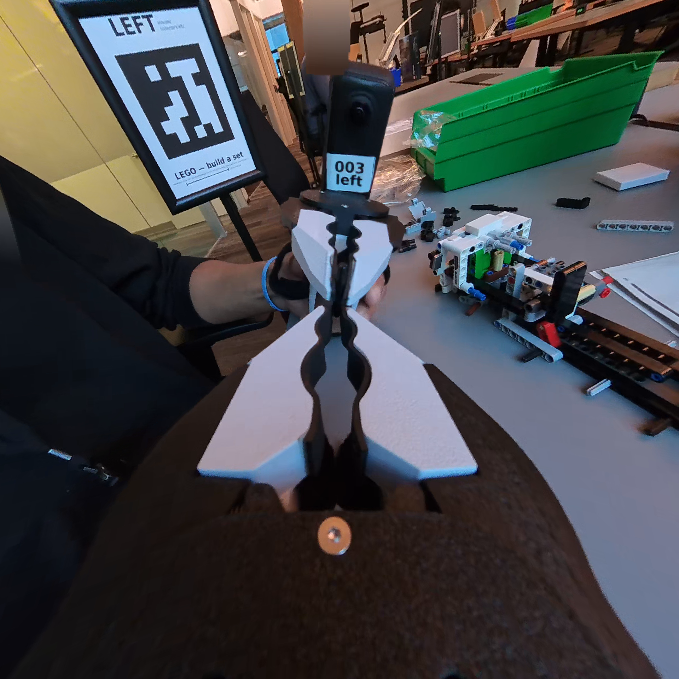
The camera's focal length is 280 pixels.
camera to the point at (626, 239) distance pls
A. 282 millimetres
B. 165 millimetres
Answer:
A
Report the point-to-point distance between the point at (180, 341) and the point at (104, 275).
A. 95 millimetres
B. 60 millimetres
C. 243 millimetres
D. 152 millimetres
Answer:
D
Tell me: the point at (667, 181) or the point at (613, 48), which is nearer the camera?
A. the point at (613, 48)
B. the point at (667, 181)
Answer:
B
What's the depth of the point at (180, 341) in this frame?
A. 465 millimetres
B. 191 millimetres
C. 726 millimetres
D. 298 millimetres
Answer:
A
